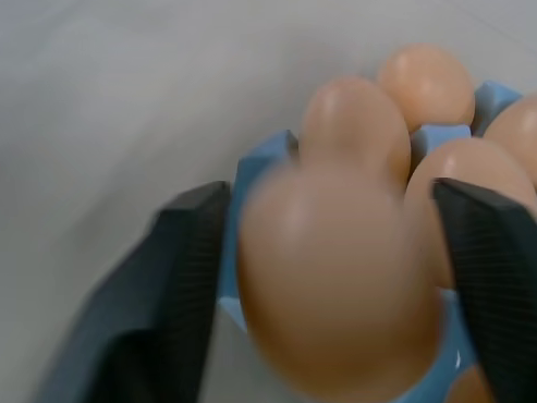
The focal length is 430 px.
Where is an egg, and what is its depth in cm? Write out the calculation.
Location: (427, 82)
Edges: (404, 48), (453, 124)
Size in the image = √((453 − 404)² + (124 − 48)²) = 90 px
Physical size ≈ 3.7 cm
Depth = focal length × physical size / size in the image = 430 × 3.7 / 90 = 17.7 cm
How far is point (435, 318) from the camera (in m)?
0.081
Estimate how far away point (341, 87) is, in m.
0.155
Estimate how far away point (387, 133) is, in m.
0.149
